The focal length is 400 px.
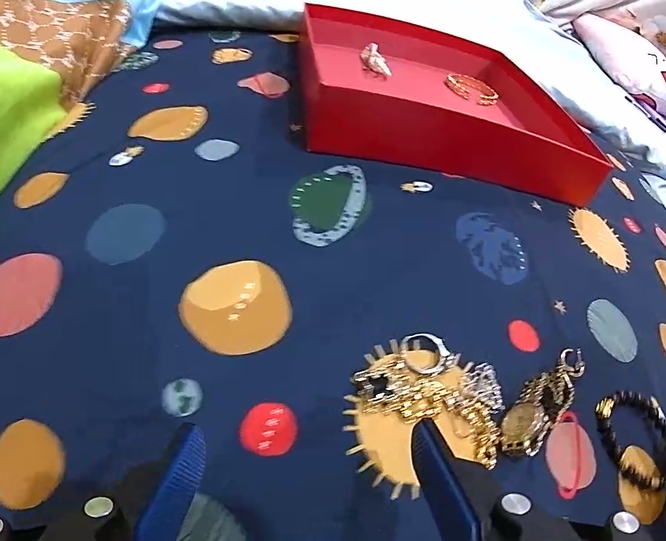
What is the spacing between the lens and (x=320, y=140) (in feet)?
0.788

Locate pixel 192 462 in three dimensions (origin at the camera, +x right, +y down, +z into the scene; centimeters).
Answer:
(-3.8, 5.1, 9.5)

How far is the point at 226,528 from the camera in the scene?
0.357ft

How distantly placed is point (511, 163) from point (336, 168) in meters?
0.126

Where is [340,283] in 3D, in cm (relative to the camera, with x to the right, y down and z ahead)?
(0.4, 0.6, 18.6)

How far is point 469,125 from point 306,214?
122 millimetres

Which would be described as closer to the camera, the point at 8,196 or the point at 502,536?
the point at 502,536

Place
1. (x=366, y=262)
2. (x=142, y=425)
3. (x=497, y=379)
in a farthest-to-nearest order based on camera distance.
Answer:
(x=366, y=262), (x=497, y=379), (x=142, y=425)

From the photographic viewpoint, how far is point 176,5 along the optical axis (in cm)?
35.2

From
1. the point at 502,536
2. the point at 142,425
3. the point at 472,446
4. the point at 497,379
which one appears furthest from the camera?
the point at 497,379

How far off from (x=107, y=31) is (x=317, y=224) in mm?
290

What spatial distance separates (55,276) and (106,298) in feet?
0.105

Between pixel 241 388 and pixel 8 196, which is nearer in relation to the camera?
pixel 241 388

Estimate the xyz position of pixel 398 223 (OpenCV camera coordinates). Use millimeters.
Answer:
(36, -27, 222)

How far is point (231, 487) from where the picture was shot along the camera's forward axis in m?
0.119

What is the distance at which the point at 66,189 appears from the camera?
0.626ft

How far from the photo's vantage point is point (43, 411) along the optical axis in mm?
116

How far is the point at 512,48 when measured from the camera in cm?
51.8

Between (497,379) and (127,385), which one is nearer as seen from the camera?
(127,385)

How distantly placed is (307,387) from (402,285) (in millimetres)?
73

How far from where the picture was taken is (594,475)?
0.487 ft

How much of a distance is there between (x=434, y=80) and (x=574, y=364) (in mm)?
327

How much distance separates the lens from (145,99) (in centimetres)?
26.7
